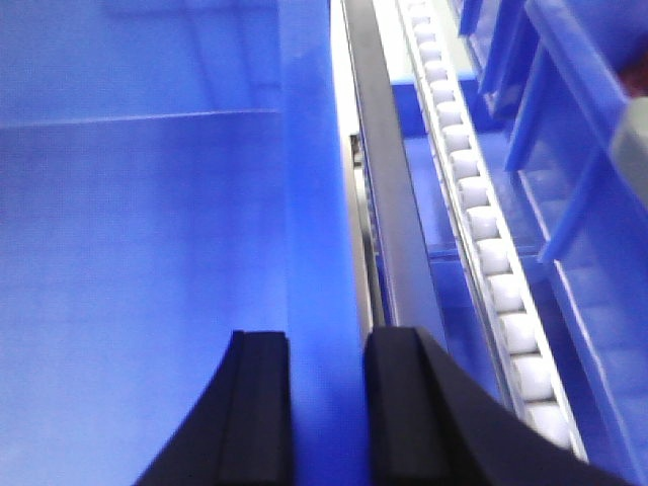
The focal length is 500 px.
<question>Find the real distance, not the image one, between the surface at (20, 322) and the surface at (292, 131). In mm, please. Reply in plain English.</question>
<answer>~211 mm</answer>
<question>How much distance separates the camera from the surface at (160, 350)? In mm, please. Reply in plain English.</question>
<answer>269 mm, roughly.</answer>
<question>So how far away from us is the surface at (637, 182) in this picture? In mm, please. Reply in plain English.</question>
<answer>That's 231 mm.</answer>
<question>The surface at (487, 435) or the surface at (20, 322), farther from camera? Reply in plain English.</question>
<answer>It's the surface at (20, 322).</answer>
<question>Depth estimate for the surface at (435, 452), please. In mm, please. Reply in plain English.</question>
<answer>About 79 mm from the camera.</answer>
<question>If I'm looking through this camera, how far away is the surface at (292, 131)? In mm, please. Reply in plain English.</question>
<answer>Looks like 178 mm.</answer>
<question>How far off is the surface at (349, 467) from whoever took this picture? In mm, please. Reply in plain English.</question>
<answer>That's 96 mm.</answer>
